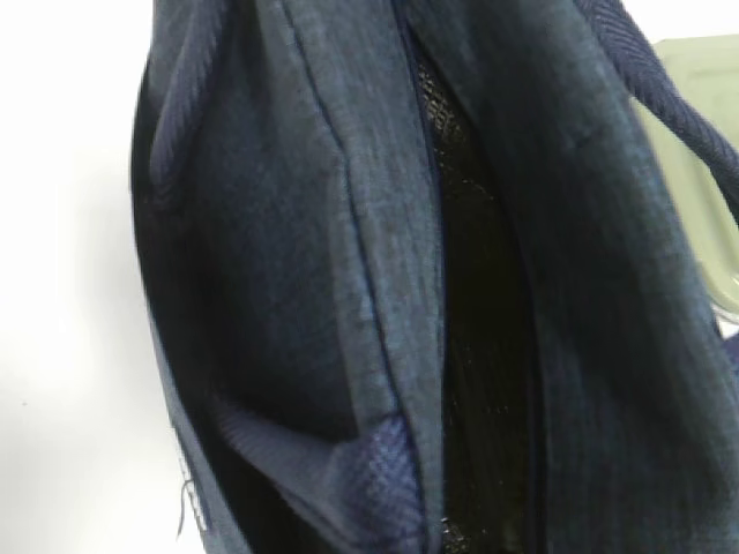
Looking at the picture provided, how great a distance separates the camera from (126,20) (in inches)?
12.86

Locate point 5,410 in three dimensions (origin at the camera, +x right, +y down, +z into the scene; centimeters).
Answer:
(-19.2, 7.8, 29.9)

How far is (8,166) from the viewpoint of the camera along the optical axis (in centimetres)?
31.3

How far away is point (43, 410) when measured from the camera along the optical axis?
30.0 centimetres

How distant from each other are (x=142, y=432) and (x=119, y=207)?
0.397 feet

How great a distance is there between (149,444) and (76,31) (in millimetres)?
234

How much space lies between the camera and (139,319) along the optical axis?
306 millimetres

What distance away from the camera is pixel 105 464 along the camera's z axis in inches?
11.75

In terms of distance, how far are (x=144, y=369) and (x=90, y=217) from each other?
3.49 inches

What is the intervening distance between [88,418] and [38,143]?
15.2 cm

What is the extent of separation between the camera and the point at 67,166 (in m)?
0.315

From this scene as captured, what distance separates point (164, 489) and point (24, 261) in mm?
143

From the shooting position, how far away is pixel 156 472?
299mm

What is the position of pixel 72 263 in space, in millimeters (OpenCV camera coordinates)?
(-163, 1, 309)

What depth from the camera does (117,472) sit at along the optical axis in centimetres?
29.8

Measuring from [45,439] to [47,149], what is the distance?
0.156 m

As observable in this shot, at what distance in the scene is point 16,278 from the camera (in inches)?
12.08

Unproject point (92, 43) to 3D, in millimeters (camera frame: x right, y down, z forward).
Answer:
(-158, -123, 324)
